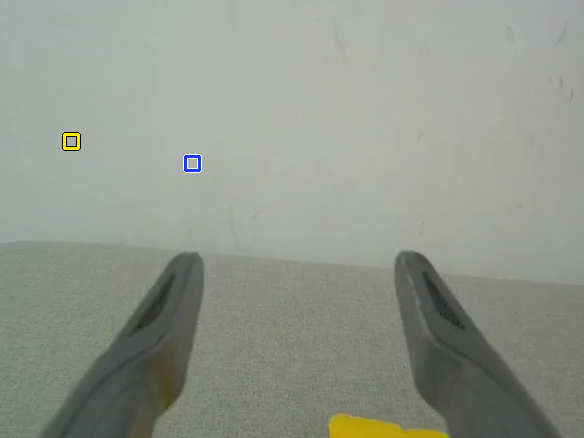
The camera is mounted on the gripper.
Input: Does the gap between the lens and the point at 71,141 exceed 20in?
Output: Yes
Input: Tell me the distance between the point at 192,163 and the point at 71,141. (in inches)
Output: 6
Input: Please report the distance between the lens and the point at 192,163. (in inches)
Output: 25
